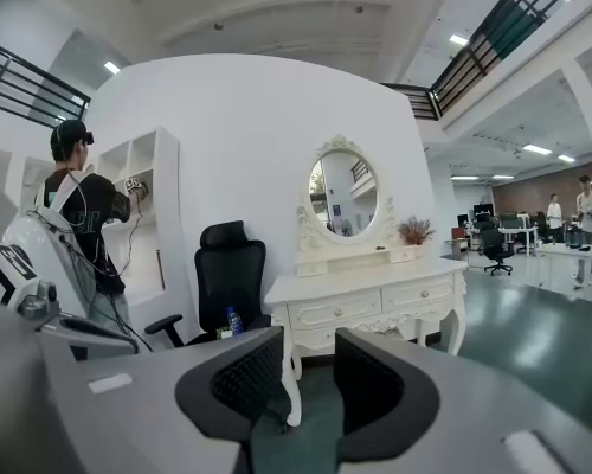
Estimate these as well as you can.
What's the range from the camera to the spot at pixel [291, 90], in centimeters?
about 114.8 centimeters
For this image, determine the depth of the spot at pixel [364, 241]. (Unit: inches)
about 41.8 inches
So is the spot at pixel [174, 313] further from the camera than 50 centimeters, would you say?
yes
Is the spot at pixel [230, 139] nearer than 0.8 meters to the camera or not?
no
